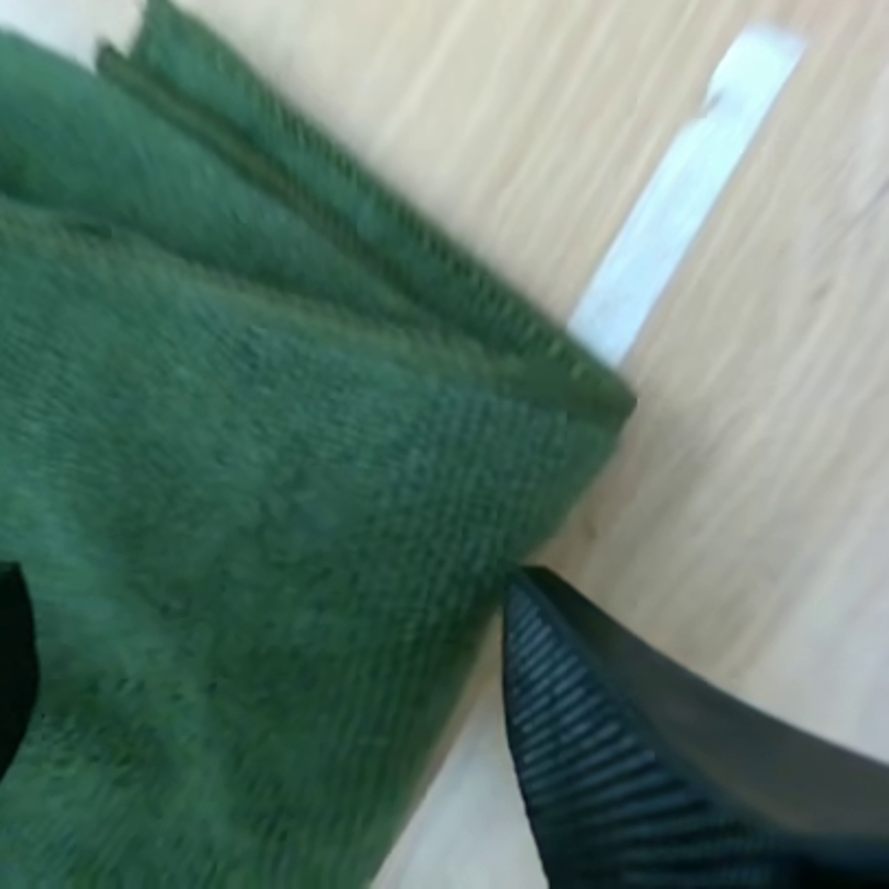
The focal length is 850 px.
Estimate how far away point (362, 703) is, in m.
0.122
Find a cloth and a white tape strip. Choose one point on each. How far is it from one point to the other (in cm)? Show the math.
Cloth: pixel (121, 340), depth: about 13.2 cm
White tape strip: pixel (699, 165), depth: about 12.3 cm
Gap in the image plane: about 9.0 cm
Depth gap = 13.2 - 12.3 = 0.9 cm
Straight-line distance = sqrt(gap in the image plane^2 + depth gap^2) = sqrt(9.0^2 + 0.9^2) = 9.0 cm
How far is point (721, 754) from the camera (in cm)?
6.5
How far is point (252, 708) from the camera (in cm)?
12.8
